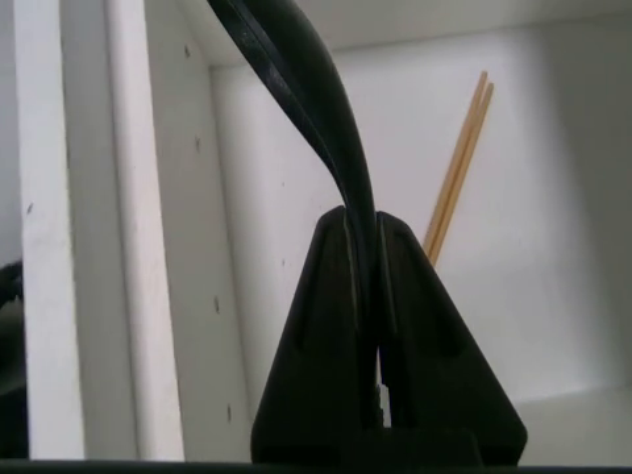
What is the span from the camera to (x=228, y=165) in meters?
0.33

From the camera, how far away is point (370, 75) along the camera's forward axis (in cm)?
33.2

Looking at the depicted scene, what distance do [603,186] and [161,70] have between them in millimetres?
310

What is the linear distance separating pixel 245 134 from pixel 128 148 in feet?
0.48

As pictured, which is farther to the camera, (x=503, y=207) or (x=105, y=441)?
(x=503, y=207)

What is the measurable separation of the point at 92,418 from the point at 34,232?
6.5 centimetres

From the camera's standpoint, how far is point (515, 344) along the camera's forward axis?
0.29 m

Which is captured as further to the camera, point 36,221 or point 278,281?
point 278,281

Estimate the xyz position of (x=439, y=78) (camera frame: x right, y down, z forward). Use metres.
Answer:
(0.096, -0.124, 0.330)

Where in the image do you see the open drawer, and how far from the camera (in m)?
(127, 198), 0.189 m

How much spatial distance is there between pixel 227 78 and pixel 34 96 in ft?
0.65

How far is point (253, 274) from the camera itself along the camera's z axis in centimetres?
31.7

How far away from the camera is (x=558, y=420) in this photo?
0.885ft

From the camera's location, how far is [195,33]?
29.2cm

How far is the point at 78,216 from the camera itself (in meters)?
0.15

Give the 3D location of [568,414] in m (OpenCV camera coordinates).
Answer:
(0.165, 0.116, 0.273)

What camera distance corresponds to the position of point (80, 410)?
0.14 m

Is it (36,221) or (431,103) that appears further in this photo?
(431,103)

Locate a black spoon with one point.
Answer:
[304, 79]
